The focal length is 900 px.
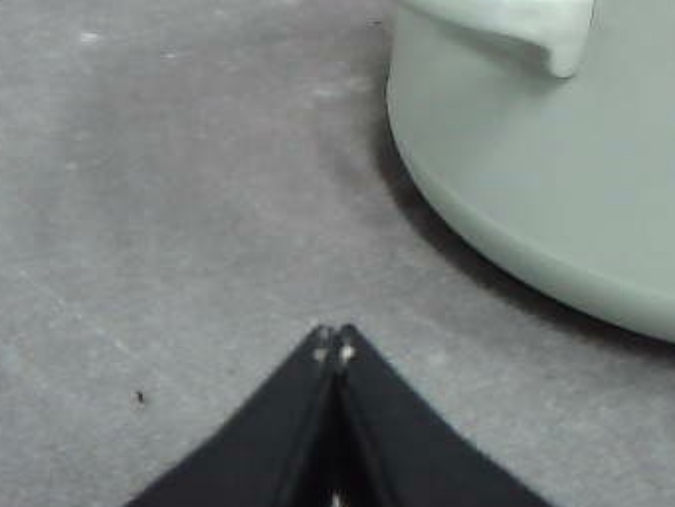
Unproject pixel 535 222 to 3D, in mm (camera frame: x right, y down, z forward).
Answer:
(61, -10, 278)

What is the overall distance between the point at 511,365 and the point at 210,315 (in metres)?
0.101

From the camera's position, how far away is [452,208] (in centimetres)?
31.0

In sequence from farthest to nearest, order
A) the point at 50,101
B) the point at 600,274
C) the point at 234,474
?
the point at 50,101 > the point at 600,274 > the point at 234,474

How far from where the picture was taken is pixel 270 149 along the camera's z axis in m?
0.393

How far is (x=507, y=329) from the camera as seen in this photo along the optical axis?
0.308m

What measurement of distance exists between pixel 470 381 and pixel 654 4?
0.129 metres

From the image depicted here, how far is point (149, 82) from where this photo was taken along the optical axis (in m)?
0.437

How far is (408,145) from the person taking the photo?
0.325 m

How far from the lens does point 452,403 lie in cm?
28.3

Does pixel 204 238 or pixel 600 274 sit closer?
pixel 600 274

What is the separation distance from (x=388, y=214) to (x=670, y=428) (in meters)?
0.131

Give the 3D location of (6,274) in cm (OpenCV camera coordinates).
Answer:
(-11.8, 0.7, 32.3)

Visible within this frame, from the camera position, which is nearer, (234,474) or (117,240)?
(234,474)

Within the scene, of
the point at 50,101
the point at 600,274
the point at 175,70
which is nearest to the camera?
the point at 600,274

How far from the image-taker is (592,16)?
233 millimetres

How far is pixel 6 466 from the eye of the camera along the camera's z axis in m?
0.260

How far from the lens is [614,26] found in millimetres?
230

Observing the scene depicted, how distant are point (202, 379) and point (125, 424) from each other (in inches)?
1.09

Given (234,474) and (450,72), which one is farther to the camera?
(450,72)

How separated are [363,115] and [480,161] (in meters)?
0.140

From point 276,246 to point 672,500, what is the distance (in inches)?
6.25

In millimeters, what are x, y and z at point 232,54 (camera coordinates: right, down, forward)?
(-55, -104, 463)
